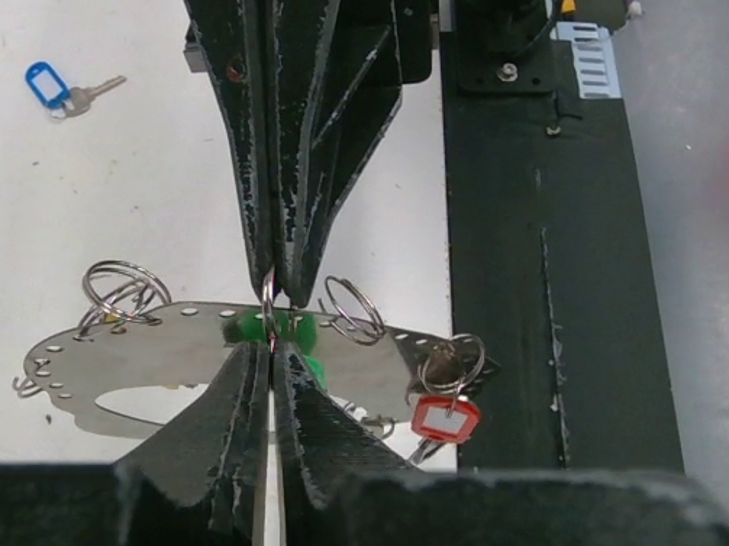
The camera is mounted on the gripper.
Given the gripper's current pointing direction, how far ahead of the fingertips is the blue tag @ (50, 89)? 33.6 cm.
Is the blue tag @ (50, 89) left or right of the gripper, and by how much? 17.5 cm to the left.
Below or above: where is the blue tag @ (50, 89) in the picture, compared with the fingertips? Above.
